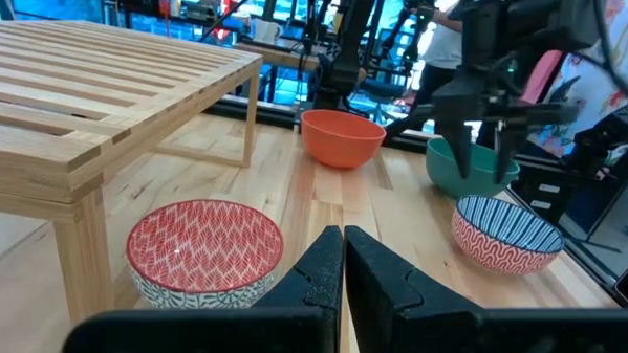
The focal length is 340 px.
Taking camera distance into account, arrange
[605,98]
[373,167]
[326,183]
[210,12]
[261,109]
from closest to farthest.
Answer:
[326,183], [373,167], [261,109], [605,98], [210,12]

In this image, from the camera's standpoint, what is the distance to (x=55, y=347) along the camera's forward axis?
0.807 ft

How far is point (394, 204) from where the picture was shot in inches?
21.05

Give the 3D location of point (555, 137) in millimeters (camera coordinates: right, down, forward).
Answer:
(2074, -333, 2911)

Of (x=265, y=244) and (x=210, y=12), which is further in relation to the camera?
(x=210, y=12)

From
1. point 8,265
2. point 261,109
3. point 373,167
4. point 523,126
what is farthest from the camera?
point 261,109

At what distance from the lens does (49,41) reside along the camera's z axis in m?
0.324

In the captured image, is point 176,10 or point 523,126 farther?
point 176,10

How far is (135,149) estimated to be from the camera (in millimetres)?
177

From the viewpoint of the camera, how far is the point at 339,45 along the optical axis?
0.674 metres

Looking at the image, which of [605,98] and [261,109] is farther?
[605,98]

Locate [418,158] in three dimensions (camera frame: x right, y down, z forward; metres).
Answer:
(0.233, -0.040, 0.759)

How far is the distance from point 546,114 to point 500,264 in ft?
0.574

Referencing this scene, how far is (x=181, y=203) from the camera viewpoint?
327 millimetres

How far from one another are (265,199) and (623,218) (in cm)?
375.1

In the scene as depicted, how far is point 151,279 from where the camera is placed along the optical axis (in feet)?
0.797

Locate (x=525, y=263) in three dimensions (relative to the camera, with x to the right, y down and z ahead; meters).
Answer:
(0.235, 0.097, 0.374)

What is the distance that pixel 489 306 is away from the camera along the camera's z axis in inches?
14.37

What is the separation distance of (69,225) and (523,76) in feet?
1.390

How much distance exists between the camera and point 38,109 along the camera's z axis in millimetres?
168

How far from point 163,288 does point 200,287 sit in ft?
0.190

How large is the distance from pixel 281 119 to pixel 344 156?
25.4 centimetres

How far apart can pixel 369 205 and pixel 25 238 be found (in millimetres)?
416
